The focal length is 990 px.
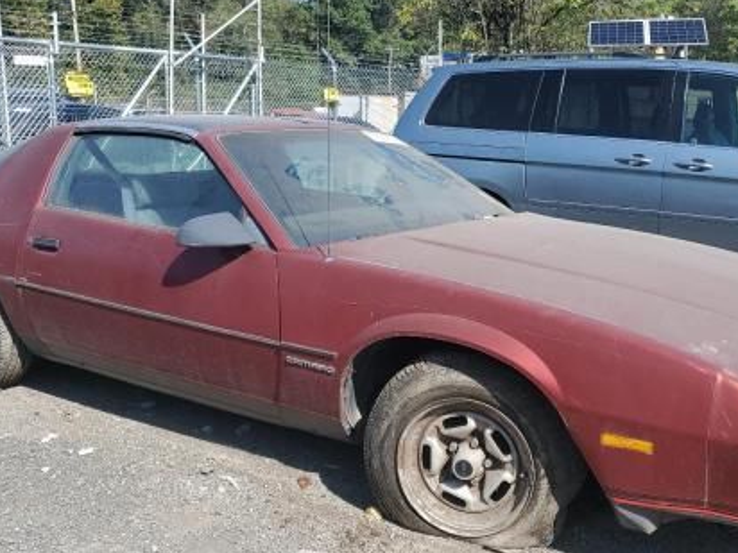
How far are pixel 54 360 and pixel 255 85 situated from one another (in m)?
11.7

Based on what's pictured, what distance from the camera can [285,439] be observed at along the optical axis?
4442 millimetres

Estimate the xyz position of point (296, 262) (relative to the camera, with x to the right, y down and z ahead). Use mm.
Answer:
(-268, -53, 3688)

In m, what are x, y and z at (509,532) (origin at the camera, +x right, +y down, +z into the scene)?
(0.47, 0.85, 3.28)

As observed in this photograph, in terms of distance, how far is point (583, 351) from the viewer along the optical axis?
3.01 metres

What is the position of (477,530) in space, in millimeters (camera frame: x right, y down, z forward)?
(366, 858, 3331)

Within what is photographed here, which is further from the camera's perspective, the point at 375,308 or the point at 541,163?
the point at 541,163

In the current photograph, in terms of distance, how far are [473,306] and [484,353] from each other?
0.54ft

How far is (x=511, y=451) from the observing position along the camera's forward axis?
3259mm

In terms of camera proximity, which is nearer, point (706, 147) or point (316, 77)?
point (706, 147)

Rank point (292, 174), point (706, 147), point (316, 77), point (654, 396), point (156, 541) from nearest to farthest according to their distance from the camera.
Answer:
1. point (654, 396)
2. point (156, 541)
3. point (292, 174)
4. point (706, 147)
5. point (316, 77)

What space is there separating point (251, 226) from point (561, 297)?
1.28 meters

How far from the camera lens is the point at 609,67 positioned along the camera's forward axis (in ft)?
24.0

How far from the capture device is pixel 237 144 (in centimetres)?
417

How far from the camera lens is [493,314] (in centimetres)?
322

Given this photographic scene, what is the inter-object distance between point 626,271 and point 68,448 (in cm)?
248

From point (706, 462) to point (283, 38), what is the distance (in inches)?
823

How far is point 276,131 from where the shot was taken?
14.5 feet

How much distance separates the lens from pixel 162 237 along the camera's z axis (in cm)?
411

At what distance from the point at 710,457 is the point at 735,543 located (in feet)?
2.53

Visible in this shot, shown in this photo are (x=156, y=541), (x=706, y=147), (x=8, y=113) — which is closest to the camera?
(x=156, y=541)

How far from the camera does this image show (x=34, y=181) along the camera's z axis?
4720mm

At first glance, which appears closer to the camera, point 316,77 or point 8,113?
point 8,113
